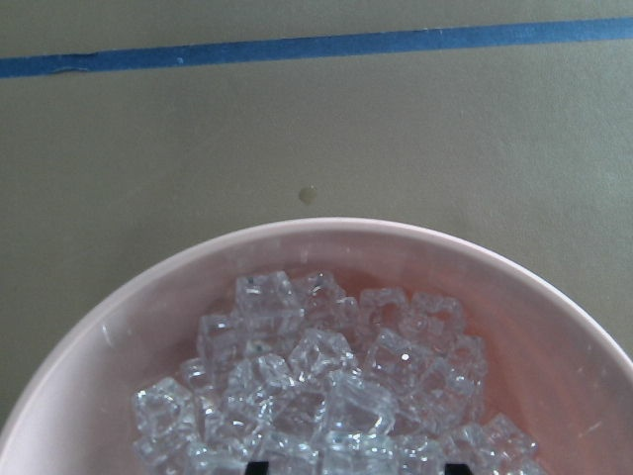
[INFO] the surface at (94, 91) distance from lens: 22.7 cm.
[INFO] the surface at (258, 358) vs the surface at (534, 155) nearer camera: The surface at (258, 358).
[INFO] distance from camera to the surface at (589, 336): 12.7 cm.
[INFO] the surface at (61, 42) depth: 22.7 cm.
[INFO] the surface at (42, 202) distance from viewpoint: 22.6 cm.
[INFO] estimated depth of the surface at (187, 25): 22.6 cm.
